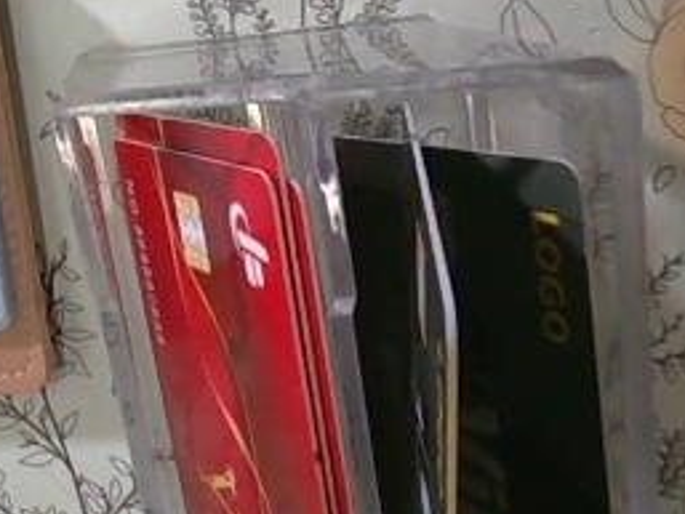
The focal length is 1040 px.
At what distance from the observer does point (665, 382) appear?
0.560 ft

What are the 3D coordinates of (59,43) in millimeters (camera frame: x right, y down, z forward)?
(-45, -34, 171)

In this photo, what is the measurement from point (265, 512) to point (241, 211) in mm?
45

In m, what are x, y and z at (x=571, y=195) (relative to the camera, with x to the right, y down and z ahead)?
(0.023, -0.006, 0.103)

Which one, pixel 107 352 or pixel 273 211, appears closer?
pixel 273 211

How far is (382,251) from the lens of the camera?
11.6cm

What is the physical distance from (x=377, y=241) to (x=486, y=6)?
5.8cm

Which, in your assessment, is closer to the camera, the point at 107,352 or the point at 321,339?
the point at 321,339

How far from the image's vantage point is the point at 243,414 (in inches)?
5.53

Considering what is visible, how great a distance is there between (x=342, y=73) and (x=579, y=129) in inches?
1.22

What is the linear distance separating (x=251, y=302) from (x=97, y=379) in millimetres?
68

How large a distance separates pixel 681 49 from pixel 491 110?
5.8cm

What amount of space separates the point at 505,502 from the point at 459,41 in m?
0.065

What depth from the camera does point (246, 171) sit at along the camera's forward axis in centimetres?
12.1

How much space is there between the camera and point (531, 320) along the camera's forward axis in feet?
0.366

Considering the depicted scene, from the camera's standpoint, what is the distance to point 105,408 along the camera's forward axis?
189mm

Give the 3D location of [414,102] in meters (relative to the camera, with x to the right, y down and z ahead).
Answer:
(0.008, -0.017, 0.111)

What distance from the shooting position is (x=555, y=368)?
112mm

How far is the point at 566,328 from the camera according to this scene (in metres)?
0.110

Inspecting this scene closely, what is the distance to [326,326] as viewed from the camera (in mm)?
120
